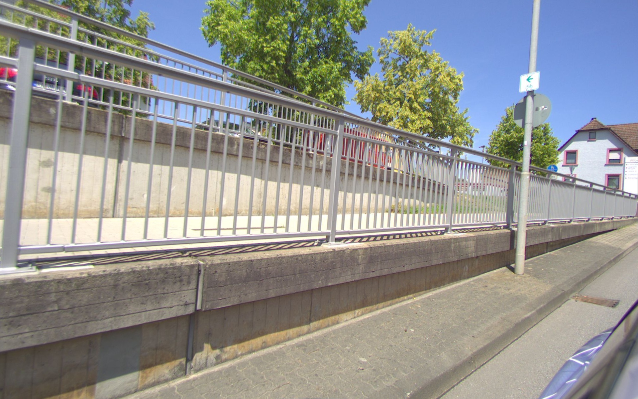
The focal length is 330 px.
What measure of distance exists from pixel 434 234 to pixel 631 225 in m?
17.0

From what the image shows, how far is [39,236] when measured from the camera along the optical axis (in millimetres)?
3177

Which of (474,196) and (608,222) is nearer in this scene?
(474,196)

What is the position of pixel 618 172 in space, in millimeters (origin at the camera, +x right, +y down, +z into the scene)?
(33456, -2516, 36315)

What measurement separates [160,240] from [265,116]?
1.58 m

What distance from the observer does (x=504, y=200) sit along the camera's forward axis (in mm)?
6258

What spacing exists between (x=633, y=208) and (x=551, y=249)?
14.3 metres

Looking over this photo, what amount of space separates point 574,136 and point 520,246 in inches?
1728

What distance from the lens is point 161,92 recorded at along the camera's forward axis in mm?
2244

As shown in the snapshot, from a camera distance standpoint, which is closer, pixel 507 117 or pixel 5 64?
pixel 5 64

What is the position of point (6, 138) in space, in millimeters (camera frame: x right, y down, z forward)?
(-4081, -727, 4370)

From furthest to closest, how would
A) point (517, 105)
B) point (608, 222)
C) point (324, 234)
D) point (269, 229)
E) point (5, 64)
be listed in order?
point (608, 222) → point (517, 105) → point (269, 229) → point (324, 234) → point (5, 64)

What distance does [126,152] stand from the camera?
17.2 ft

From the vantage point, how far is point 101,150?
505 centimetres

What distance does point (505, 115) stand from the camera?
28.4 meters

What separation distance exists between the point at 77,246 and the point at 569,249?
998 cm

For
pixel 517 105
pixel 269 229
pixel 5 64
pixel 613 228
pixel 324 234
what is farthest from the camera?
pixel 613 228

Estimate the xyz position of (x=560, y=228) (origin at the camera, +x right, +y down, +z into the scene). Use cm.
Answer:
(596, 76, 798)

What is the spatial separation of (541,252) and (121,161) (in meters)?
8.60

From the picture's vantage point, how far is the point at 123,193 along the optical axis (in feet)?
17.2

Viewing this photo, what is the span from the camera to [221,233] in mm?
3928

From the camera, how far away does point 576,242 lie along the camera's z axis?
936 cm

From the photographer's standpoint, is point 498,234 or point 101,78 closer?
point 101,78
